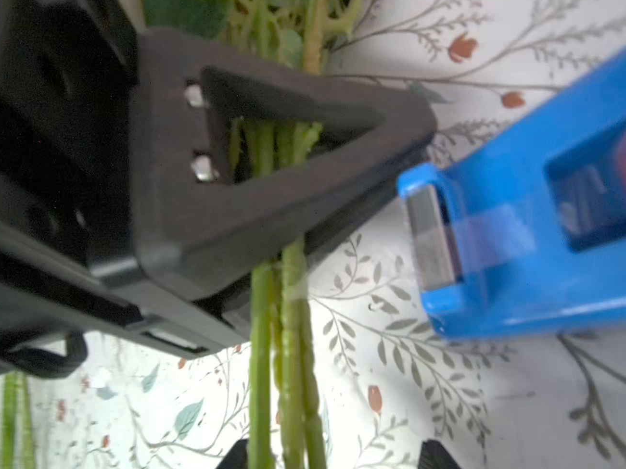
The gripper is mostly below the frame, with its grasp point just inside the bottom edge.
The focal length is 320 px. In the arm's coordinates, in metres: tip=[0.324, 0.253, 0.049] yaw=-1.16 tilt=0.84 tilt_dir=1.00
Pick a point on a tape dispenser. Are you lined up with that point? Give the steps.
Tape dispenser: pixel (579, 284)
Going straight down, the gripper lands at: (339, 460)
Error right in the picture ~ 0.062 m
Error up in the picture ~ 0.044 m
Picture right, in the arm's axes = (cos(yaw), sin(yaw)) = (cos(-1.16), sin(-1.16)) = (0.399, -0.917)
Picture up, in the arm's axes = (-sin(yaw), cos(yaw)) = (0.917, 0.399)
Move = error right * picture right + error up * picture up = 0.062 * (0.399, -0.917) + 0.044 * (0.917, 0.399) = (0.065, -0.039) m
New position = tip + move = (0.324, 0.253) + (0.065, -0.039) = (0.389, 0.214) m
Distance to move = sqrt(0.065**2 + (-0.039)**2) = 0.076 m
Lined up (within 0.02 m)? 0.076 >= 0.02, so no
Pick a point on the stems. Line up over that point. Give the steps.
Stems: pixel (293, 374)
Going straight down, the gripper lands at: (339, 460)
Error right in the picture ~ -0.002 m
Error up in the picture ~ 0.024 m
Picture right, in the arm's axes = (cos(yaw), sin(yaw)) = (cos(-1.16), sin(-1.16)) = (0.399, -0.917)
Picture up, in the arm's axes = (-sin(yaw), cos(yaw)) = (0.917, 0.399)
Move = error right * picture right + error up * picture up = -0.002 * (0.399, -0.917) + 0.024 * (0.917, 0.399) = (0.021, 0.011) m
New position = tip + move = (0.324, 0.253) + (0.021, 0.011) = (0.345, 0.264) m
Distance to move = sqrt(0.021**2 + 0.011**2) = 0.024 m
Lined up before the move (within 0.02 m)? 0.024 >= 0.02, so no
